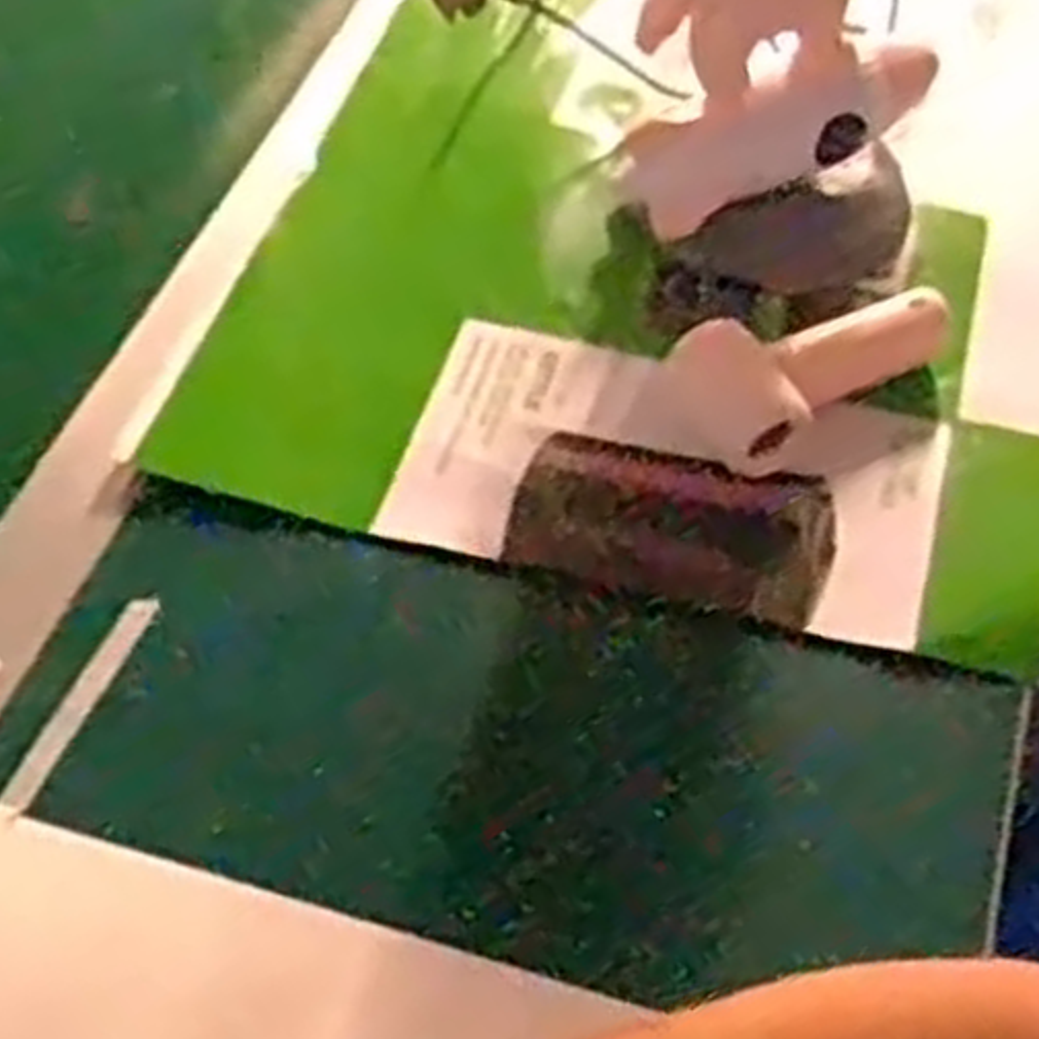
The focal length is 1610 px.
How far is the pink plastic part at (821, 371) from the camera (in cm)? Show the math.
Endpoints: (703, 447), (933, 289)
Actual span ≈ 12.1 cm
Apparent span = √((933 - 703)² + (447 - 289)²) = 279 px
Depth = focal length × actual span / apparent span = 1610 × 12.1 / 279 = 69.8 cm
